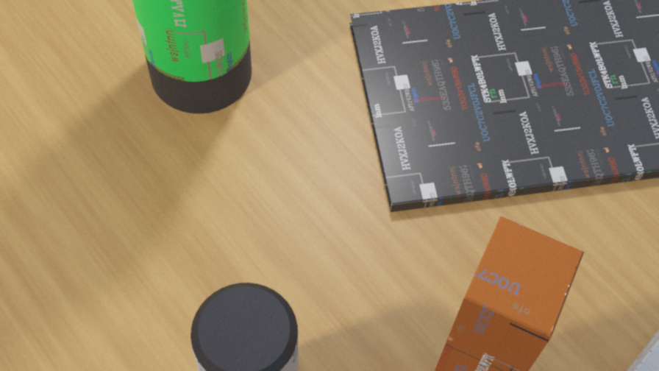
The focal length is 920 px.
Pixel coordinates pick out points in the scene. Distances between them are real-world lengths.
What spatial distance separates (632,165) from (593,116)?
46mm

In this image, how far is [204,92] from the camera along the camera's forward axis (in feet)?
2.141

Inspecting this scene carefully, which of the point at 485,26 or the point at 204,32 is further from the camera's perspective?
the point at 485,26

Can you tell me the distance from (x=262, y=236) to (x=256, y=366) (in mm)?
191

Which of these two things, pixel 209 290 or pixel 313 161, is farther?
pixel 313 161

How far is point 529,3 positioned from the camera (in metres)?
0.721

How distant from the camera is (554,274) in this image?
384mm

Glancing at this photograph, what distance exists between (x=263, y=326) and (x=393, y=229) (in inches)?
7.83

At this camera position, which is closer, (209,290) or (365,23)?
(209,290)

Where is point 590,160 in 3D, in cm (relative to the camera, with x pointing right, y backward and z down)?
(18.4, -65.2, -1.8)

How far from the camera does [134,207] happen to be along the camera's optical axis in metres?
0.635

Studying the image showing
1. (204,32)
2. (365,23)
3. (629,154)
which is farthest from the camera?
(365,23)

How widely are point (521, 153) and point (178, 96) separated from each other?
0.809 ft

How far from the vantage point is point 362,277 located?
61.5cm

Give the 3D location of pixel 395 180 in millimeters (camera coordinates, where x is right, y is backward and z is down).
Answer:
(45, -639, -3)

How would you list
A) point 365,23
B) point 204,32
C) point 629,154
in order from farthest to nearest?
point 365,23, point 629,154, point 204,32

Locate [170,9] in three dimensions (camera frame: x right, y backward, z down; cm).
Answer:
(-9.9, -57.5, -11.0)

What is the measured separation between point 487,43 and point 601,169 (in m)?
0.130

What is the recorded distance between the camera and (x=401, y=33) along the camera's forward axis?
2.306 feet

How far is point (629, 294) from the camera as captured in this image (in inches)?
24.19

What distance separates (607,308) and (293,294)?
207 mm

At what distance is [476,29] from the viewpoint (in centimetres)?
70.7

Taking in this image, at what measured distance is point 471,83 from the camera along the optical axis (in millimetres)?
682
